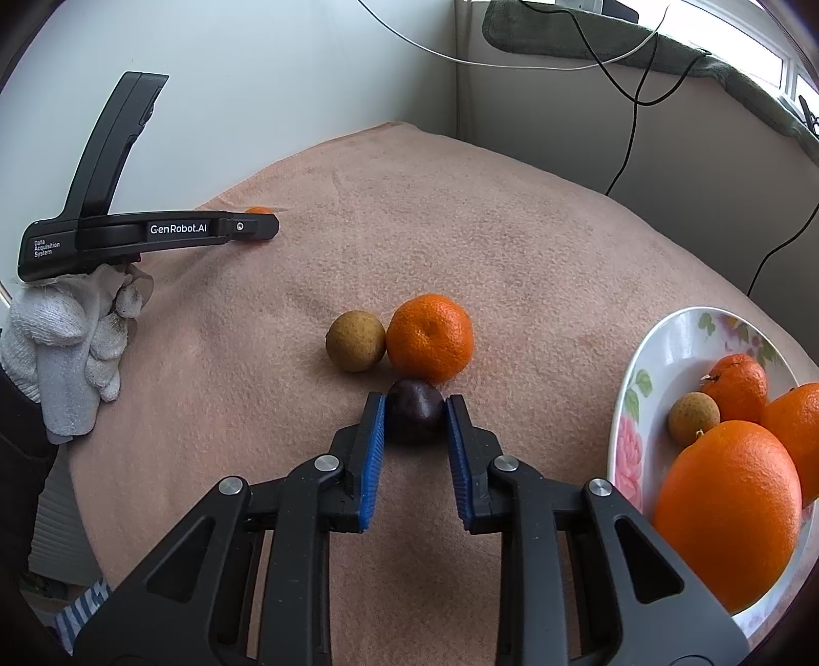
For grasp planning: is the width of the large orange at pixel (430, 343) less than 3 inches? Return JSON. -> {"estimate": true}
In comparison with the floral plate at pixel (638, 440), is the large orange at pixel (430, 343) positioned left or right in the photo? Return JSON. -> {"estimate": "left"}
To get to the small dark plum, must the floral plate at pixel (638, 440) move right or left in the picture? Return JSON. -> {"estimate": "left"}
